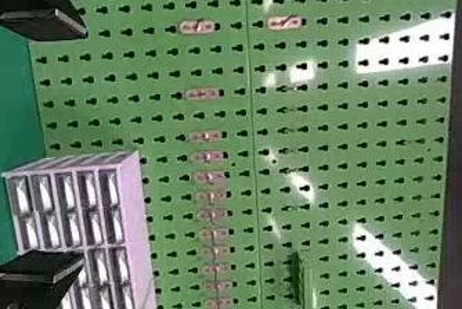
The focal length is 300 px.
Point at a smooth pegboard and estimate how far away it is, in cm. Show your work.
Position in the image: (327, 114)
Endpoints: (46, 142), (444, 142)
Apparent size = 444 - 46 = 398 px
Physical size ~ 98.4 cm
Distance from the camera = focal length * physical size / apparent size = 300 * 98.4 / 398 = 74.2 cm
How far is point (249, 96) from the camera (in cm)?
70.4
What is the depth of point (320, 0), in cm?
68.7
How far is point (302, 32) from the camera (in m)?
0.686
